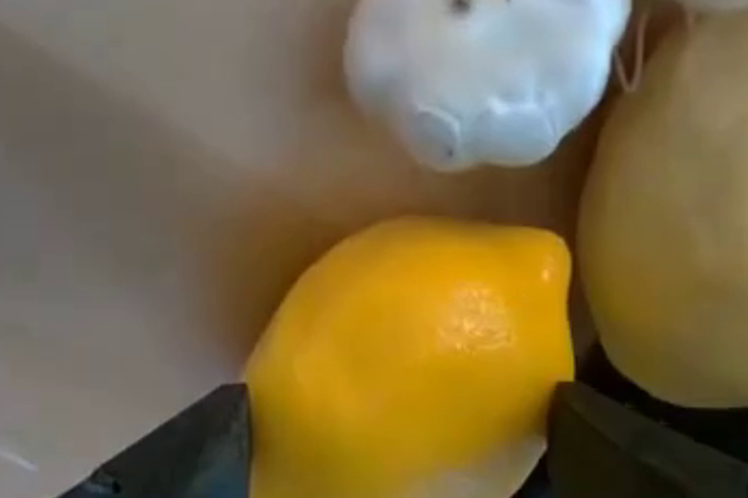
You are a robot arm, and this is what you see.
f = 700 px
Sorting the garlic bulb located at (488, 37) and the lemon located at (417, 382) by pixel row counted from the top, smallest first, which ends up first in the list: the garlic bulb located at (488, 37) or the lemon located at (417, 382)?

The garlic bulb.

Should the camera swing left or right to bring the garlic bulb located at (488, 37) toward the centre of the view?

Right.

In pixel coordinates with the origin at the top-left and y increasing downward, which has the larger y value: the lemon located at (417, 382) or the garlic bulb located at (488, 37)?

The lemon.

